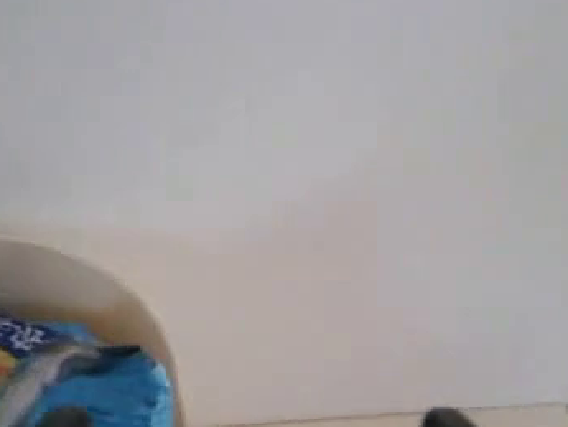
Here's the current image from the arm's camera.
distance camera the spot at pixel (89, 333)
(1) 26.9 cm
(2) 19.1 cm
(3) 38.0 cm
(1)

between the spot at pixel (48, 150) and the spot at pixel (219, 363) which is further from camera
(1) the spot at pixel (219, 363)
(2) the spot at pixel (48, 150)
(1)

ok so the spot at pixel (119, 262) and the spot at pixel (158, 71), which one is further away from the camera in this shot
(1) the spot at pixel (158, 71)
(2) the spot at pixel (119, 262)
(2)

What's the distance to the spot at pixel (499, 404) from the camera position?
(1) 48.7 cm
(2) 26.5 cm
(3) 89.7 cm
(1)

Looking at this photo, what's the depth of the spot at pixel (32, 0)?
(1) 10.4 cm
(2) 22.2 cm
(2)

